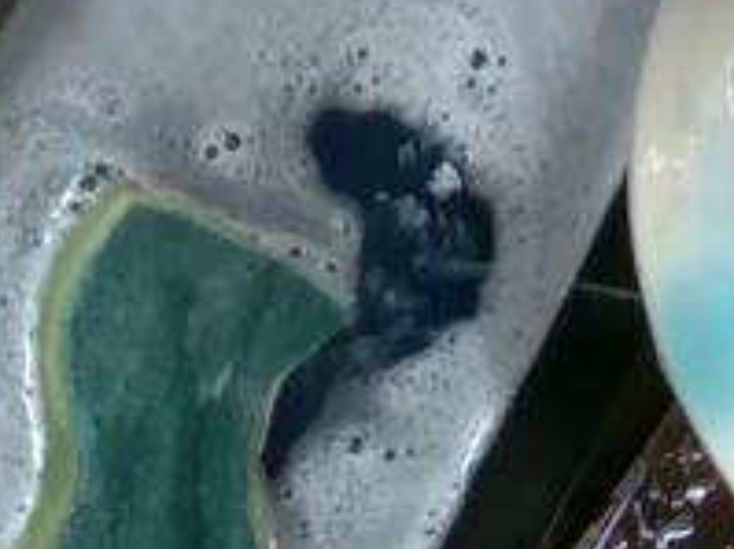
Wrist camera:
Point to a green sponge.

column 156, row 458

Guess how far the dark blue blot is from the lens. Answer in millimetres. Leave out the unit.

330

